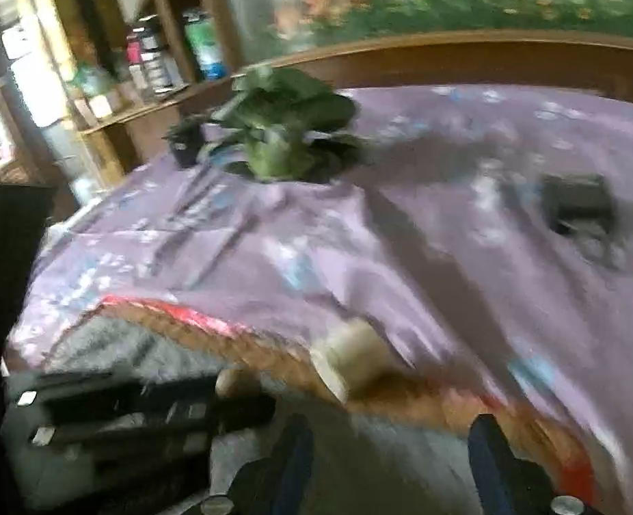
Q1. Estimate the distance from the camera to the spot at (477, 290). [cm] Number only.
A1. 22.9

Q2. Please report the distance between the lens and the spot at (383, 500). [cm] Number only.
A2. 14.6

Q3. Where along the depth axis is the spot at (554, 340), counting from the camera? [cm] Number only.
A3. 18.4

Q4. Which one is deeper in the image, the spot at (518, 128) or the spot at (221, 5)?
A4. spot at (221, 5)

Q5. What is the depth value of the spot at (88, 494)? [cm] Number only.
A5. 8.4

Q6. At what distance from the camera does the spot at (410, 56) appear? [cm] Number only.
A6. 113.4

